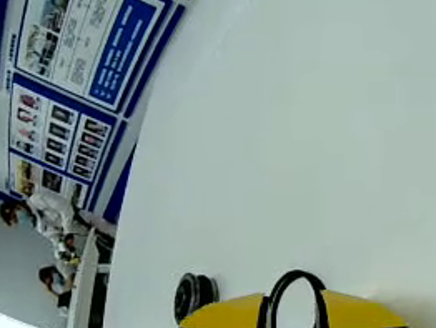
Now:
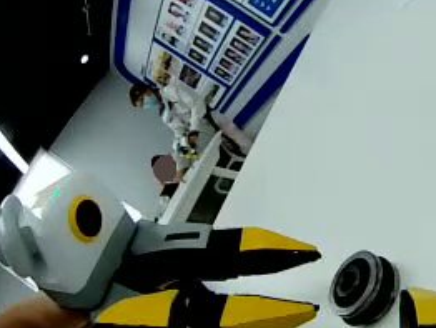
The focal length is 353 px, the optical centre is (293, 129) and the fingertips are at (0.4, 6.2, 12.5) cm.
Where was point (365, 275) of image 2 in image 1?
[189, 290]
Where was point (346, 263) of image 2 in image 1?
[178, 287]
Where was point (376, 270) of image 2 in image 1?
[195, 285]
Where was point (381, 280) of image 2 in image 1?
[200, 289]
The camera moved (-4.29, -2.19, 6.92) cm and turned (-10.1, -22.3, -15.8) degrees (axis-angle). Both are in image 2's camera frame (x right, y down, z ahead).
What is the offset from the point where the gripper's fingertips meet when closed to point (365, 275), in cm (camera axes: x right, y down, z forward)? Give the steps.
Match in image 1: (189, 290)
Lens distortion: significant, but it mostly cancels in the depth
With the camera's turn undone = (189, 290) rotated by (10.1, 22.3, 15.8) degrees = (302, 201)
Shift in y = 201 − 275 = -74 px
Pixels from centre = 201 − 129 = 72 px
Depth = (focal length × move down − pixels from centre × move ahead) / shift = (353 × (-2.19) − 72 × 6.92) / (-74) = (-773.07 − 498.24) / (-74) = -1271.31 / (-74) = 17.2 cm
Right of the camera ≈ 3.8 cm
Down from the camera ≈ 7.7 cm
From the fingertips = (right, down, depth) − fingertips = (3.8, 7.7, 17.2) − (0.4, 6.2, 12.5) = (3.4, 1.5, 4.7) cm
Between the fingers? no
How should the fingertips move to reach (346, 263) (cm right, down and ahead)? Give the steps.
Match in image 1: (178, 287)
Lens distortion: too large to triangulate
Estimated depth ≈ 20.0 cm
Right of the camera ≈ 3.2 cm
Down from the camera ≈ 8.1 cm
From the fingertips = (right, down, depth) − fingertips = (3.2, 8.1, 20.0) − (0.4, 6.2, 12.5) = (2.8, 1.9, 7.5) cm
Between the fingers? no
